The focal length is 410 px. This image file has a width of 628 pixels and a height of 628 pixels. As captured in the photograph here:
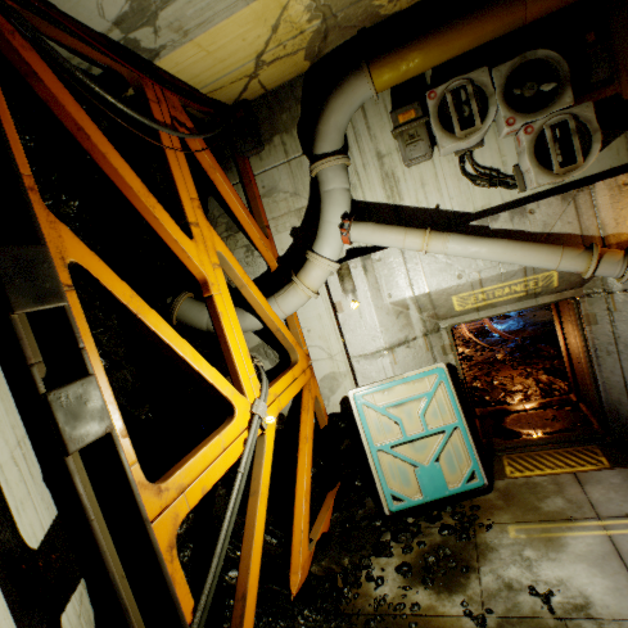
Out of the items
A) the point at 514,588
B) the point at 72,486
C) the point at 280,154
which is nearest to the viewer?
the point at 72,486

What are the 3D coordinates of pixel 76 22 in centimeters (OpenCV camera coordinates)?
(-243, -296, 414)

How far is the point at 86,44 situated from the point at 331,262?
13.2 feet

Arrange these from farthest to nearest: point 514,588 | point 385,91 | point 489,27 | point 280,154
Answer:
point 280,154
point 385,91
point 489,27
point 514,588

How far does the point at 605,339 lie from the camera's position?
6.42 m

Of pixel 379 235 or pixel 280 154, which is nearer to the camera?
pixel 379 235

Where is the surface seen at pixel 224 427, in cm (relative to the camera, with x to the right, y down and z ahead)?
(-106, 132, 471)

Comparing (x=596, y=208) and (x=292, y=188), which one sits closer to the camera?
(x=596, y=208)

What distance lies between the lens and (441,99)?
5771 mm

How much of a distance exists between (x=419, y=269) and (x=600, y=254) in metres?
2.30

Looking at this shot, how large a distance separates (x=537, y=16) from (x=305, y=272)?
4456 millimetres

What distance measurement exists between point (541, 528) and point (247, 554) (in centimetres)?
380

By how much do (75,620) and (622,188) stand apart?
7.94 m

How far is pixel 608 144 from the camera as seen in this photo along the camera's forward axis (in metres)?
5.86

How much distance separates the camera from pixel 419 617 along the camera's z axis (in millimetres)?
4598

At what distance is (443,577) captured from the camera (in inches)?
199

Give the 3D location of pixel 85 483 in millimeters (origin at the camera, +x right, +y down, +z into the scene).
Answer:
(-1741, 1288, 3009)

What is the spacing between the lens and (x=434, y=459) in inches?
250

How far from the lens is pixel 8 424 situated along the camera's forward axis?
12.2 ft

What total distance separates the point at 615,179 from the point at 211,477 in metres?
6.29

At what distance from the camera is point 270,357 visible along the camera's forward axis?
792cm

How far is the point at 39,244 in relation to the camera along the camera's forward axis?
2.97m

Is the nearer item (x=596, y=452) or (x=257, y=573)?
(x=257, y=573)
